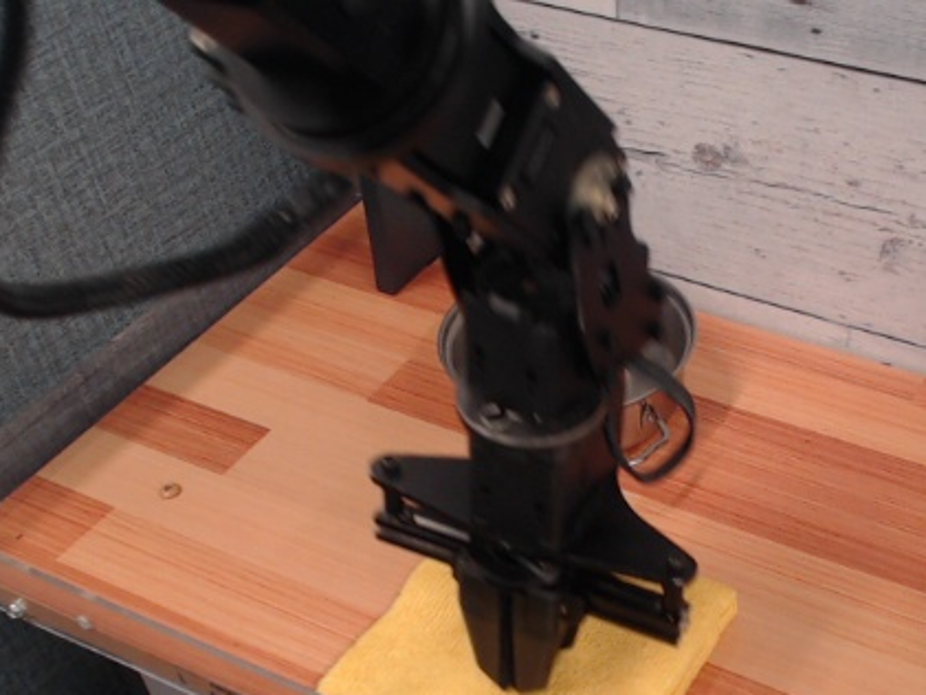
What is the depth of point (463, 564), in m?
0.394
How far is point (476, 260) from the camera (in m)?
0.344
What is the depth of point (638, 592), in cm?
39.4
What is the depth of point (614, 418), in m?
0.394
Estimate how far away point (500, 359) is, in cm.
34.0
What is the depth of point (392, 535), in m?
0.413
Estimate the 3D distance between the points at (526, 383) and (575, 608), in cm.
8.4
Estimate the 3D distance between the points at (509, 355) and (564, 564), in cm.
7.7
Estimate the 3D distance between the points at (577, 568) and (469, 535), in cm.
3.5
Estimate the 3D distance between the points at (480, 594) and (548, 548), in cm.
3.3
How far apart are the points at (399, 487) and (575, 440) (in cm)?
6.9
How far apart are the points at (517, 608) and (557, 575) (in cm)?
4.5
